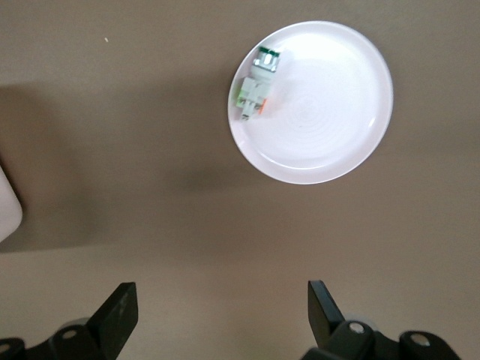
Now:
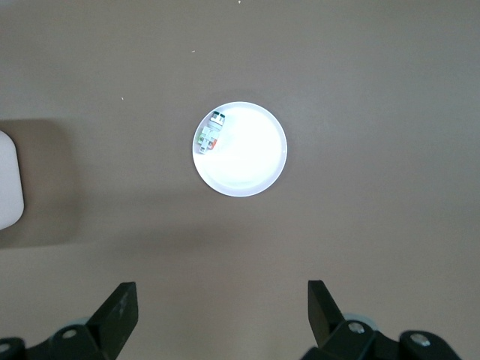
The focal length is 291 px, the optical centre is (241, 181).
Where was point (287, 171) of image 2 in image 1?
[386, 140]
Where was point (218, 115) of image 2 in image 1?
[267, 53]
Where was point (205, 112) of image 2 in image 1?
[245, 50]
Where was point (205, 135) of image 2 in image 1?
[248, 93]
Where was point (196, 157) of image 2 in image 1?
[235, 128]
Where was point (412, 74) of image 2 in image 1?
out of view
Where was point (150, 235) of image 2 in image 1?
[184, 234]
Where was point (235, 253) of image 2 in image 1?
[301, 254]
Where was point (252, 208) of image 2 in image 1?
[326, 196]
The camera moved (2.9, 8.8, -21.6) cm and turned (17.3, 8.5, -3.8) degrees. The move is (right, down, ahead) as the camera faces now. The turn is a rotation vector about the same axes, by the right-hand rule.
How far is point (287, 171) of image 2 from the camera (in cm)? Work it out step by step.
Same point in image 1: (386, 140)
Lens distortion: small
Corrected for the turn = (386, 140) rotated by (-17.3, -8.5, 3.8) degrees = (336, 236)
Parallax in y = 236 - 171 = 65 px
Pixels from centre = 236 - 181 = 55 px
Depth = (focal length * move down - pixels from centre * move ahead) / parallax = (291 * 8.8 - 55 * (-21.6)) / 65 = (2560.8 - (-1188)) / 65 = 3748.8 / 65 = 57.7 cm
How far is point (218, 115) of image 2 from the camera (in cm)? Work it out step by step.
Same point in image 1: (267, 53)
Lens distortion: small
Corrected for the turn = (267, 53) rotated by (-17.3, -8.5, 3.8) degrees = (228, 149)
Parallax in y = 149 - 115 = 34 px
Pixels from centre = 149 - 181 = -32 px
Depth = (focal length * move down - pixels from centre * move ahead) / parallax = (291 * 8.8 - (-32) * (-21.6)) / 34 = (2560.8 - 691.2) / 34 = 1869.6 / 34 = 55.0 cm
